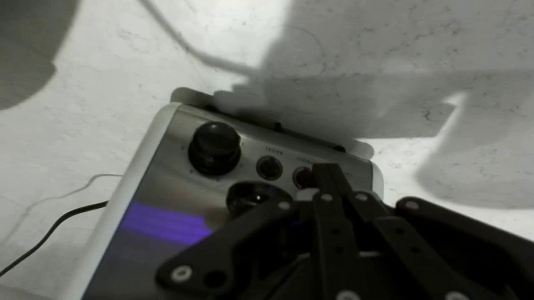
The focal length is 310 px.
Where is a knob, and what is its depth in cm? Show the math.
Pixel: (214, 146)
Edges: (214, 121), (214, 175)
Apparent size = 175 - 121 = 54 px
Physical size ≈ 3.0 cm
Distance = focal length * physical size / apparent size = 310 * 3.0 / 54 = 17.2 cm
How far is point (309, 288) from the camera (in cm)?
8.2
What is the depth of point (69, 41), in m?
0.204
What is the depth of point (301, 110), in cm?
21.3
